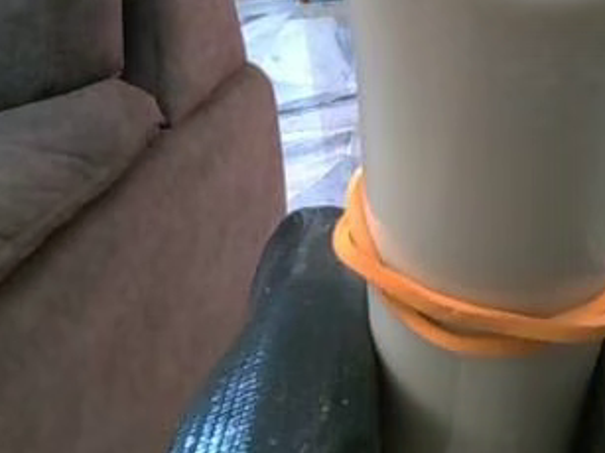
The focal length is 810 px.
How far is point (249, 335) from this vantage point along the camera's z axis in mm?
73

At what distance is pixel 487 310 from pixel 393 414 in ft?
0.057

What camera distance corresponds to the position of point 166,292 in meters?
0.902

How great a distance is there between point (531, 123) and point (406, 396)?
2.6 centimetres

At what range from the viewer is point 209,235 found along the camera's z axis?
96.8cm

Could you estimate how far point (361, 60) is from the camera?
0.060m

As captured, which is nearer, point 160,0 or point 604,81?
point 604,81

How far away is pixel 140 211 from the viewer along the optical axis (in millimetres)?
858

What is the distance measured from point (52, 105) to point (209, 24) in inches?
8.77

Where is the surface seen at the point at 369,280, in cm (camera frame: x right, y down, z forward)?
(0.5, 0.4, 6.4)

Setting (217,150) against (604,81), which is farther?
(217,150)

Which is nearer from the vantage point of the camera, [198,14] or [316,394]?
[316,394]

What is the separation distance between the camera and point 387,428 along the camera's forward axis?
0.243 feet

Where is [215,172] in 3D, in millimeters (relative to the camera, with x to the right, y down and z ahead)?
(-99, -64, 965)

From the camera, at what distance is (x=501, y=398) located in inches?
2.53

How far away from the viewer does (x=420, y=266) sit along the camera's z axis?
0.060 meters

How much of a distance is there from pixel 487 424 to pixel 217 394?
0.88 inches
